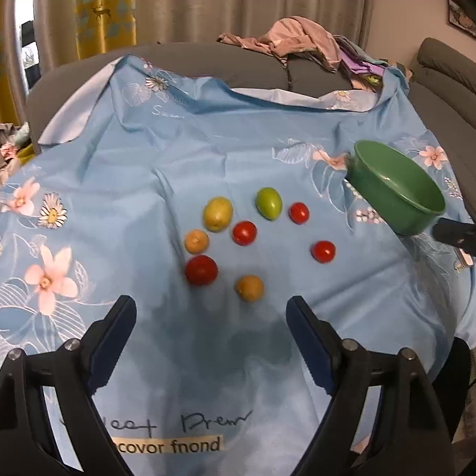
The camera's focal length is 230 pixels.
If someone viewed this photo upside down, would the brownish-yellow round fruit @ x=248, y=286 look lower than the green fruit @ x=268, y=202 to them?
no

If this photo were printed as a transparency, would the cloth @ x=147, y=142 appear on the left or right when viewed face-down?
right

